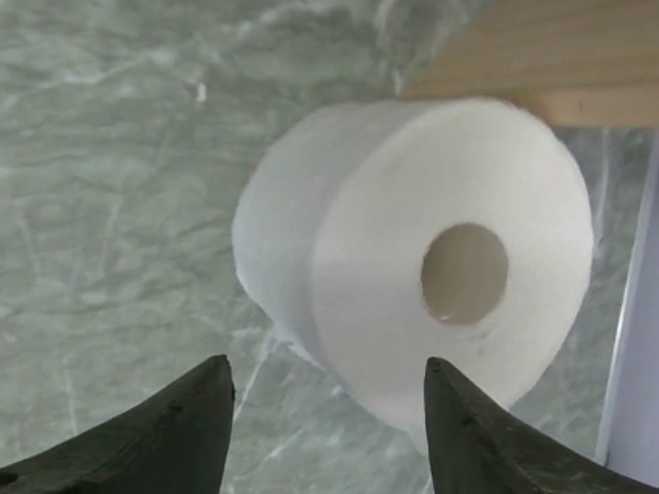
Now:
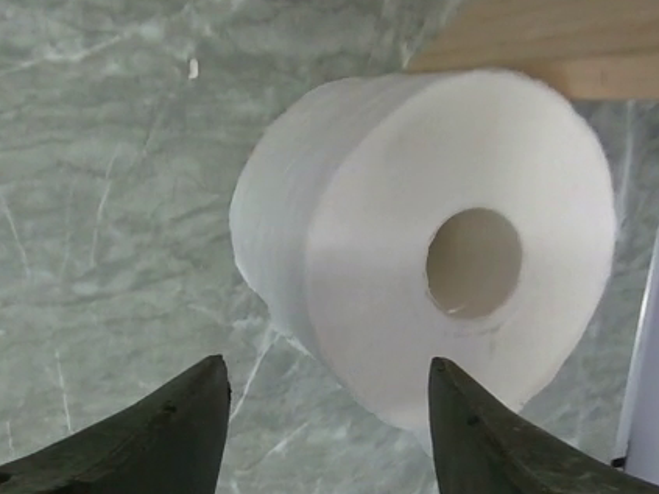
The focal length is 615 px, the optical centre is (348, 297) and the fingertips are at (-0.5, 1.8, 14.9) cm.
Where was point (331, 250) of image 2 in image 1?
[335, 260]
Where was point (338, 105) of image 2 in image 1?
[339, 128]
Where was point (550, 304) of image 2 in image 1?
[534, 313]
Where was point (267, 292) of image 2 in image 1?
[269, 301]
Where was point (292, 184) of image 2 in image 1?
[295, 200]
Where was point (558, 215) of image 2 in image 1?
[541, 231]
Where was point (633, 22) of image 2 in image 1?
[608, 58]
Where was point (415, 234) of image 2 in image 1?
[411, 246]
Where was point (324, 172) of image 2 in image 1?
[329, 189]
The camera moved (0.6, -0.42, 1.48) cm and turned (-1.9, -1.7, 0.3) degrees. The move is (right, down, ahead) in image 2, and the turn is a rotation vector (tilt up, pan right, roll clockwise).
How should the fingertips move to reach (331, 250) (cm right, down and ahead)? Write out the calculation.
In image 1: (335, 260)
Lens distortion: small
Corrected for the turn = (335, 260) rotated by (1.9, 1.7, -0.3) degrees = (353, 240)
Disparity in x = 353 - 331 = 22 px
Pixels from centre = 353 - 348 = 5 px
Depth = (focal length × move right - pixels from centre × move ahead) / disparity = (615 × 0.6 - 5 × 1.48) / 22 = (369 - 7.4) / 22 = 361.6 / 22 = 16.4 cm
Right of the camera = (x - centre x) × depth / focal length = (331 - 348) × 16.4 / 615 = -0.5 cm
Down from the camera = (y - centre y) × depth / focal length = (250 - 297) × 16.4 / 615 = -1.3 cm
From the fingertips = (right, down, depth) - fingertips = (-0.5, -1.3, 16.4) - (-0.5, 1.8, 14.9) = (0.0, -3.1, 1.5) cm
If I closed now, would that point be between the fingertips? no
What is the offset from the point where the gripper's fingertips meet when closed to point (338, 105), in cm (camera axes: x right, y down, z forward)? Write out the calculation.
In image 1: (339, 128)
Lens distortion: small
Corrected for the turn = (339, 128) rotated by (1.9, 1.7, -0.3) degrees = (356, 106)
Disparity in x = 356 - 338 = 18 px
Pixels from centre = 356 - 348 = 8 px
Depth = (focal length × move right - pixels from centre × move ahead) / disparity = (615 × 0.6 - 8 × 1.48) / 18 = (369 - 11.84) / 18 = 357.16 / 18 = 19.8 cm
Right of the camera = (x - centre x) × depth / focal length = (338 - 348) × 19.8 / 615 = -0.3 cm
Down from the camera = (y - centre y) × depth / focal length = (105 - 297) × 19.8 / 615 = -6.2 cm
From the fingertips = (right, down, depth) - fingertips = (-0.3, -6.2, 19.8) - (-0.5, 1.8, 14.9) = (0.2, -8.0, 4.9) cm
If I closed now, would that point be between the fingertips? no
